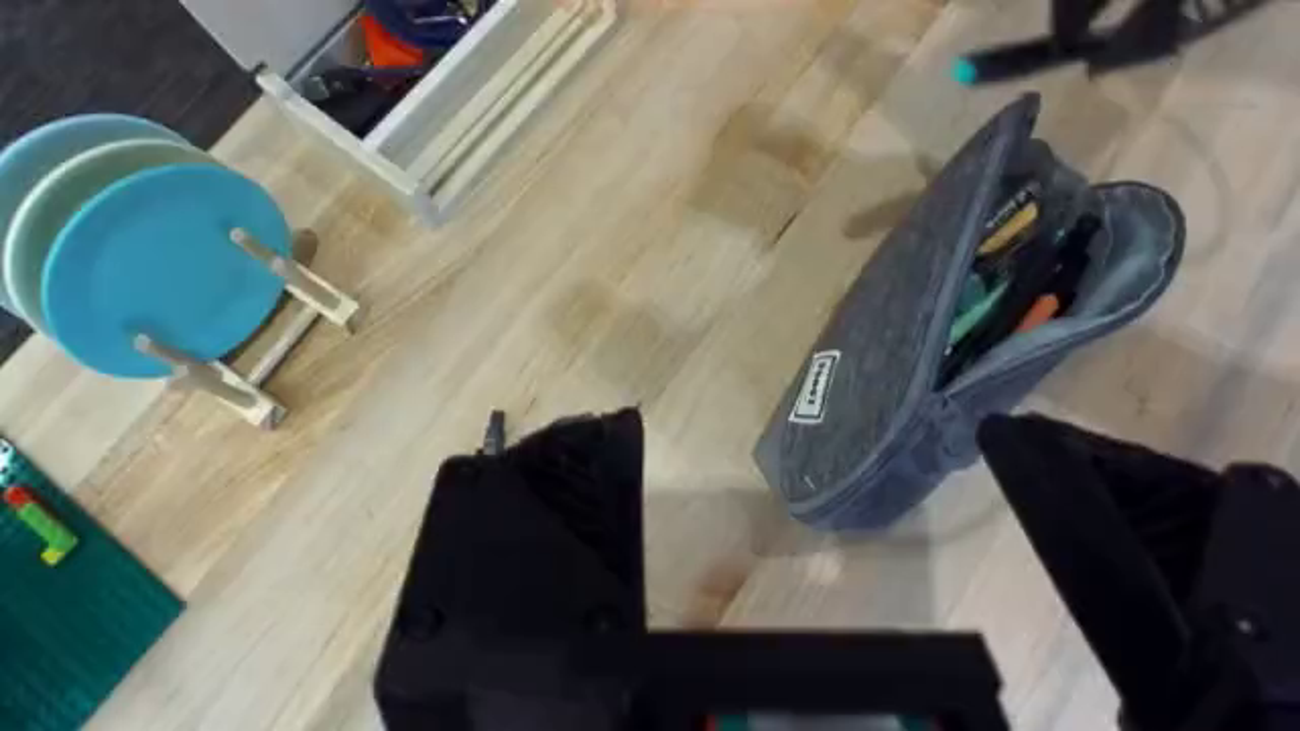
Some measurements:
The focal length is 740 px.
Teleop here, how wide is the pouch seen at (868, 435) so I can set the jaws in mm? A rough figure will do. ~93 mm
What size is the pouch seen at (868, 435) along its longest edge in mm? A rough figure will do. ~231 mm
what depth is the pouch seen at (868, 435) at
Give it in mm. A rough figure will do. ~308 mm
